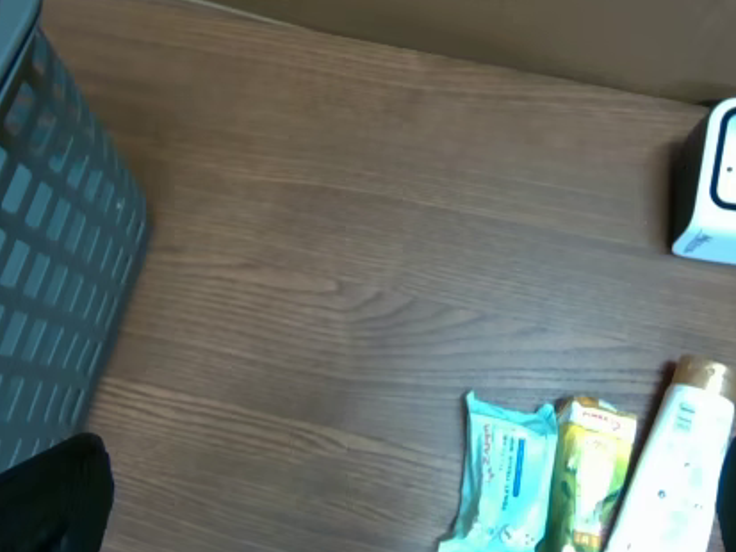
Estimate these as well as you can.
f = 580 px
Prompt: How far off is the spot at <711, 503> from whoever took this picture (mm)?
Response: 87 millimetres.

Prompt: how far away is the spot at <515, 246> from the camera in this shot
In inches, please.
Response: 20.4 inches.

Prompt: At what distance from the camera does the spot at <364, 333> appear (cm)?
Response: 50.4 centimetres.

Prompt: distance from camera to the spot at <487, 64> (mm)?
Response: 576 millimetres.

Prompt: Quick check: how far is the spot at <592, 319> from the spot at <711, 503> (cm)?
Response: 43.5 centimetres.

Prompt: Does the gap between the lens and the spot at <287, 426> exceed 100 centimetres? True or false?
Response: False.

